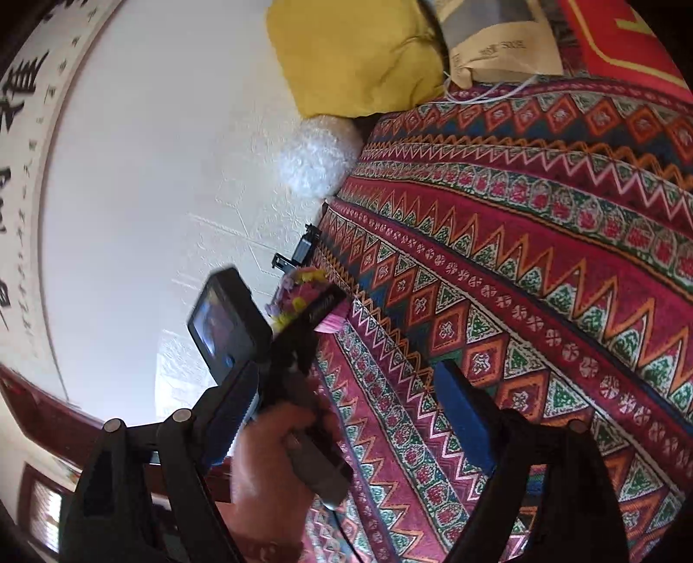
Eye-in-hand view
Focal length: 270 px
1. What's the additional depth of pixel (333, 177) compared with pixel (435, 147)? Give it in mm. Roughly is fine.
~223 mm
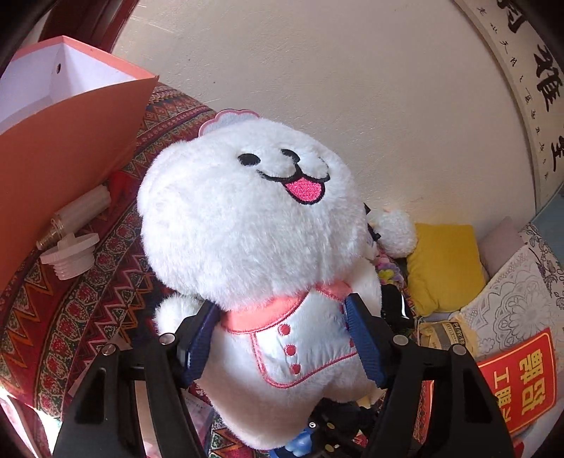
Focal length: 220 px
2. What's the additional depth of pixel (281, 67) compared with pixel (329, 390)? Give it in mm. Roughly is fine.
~361 mm
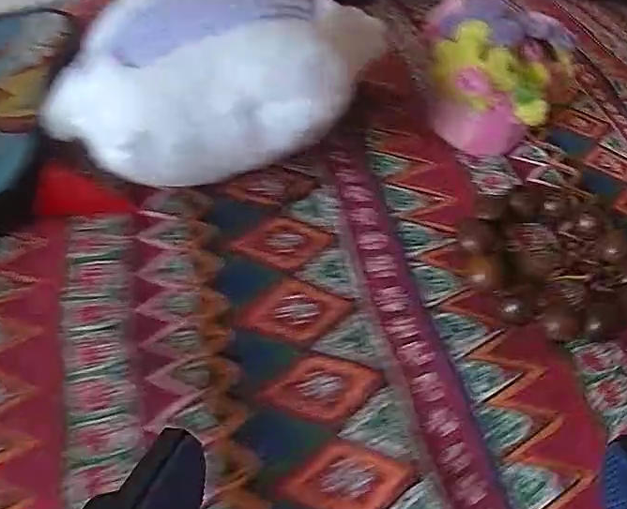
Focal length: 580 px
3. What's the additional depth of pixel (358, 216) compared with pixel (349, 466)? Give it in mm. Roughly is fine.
~81 mm
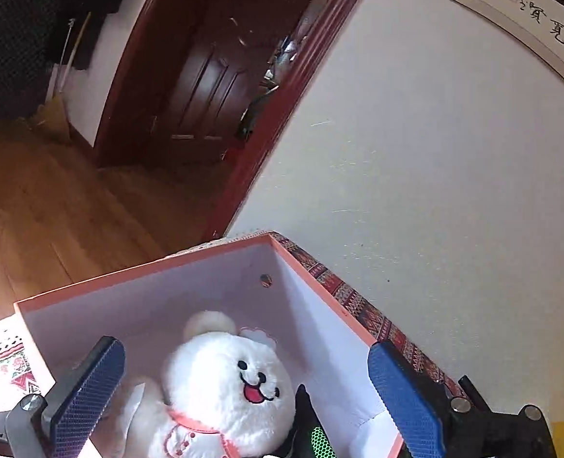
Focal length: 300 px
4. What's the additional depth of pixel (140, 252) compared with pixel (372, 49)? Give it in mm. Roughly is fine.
~351 mm
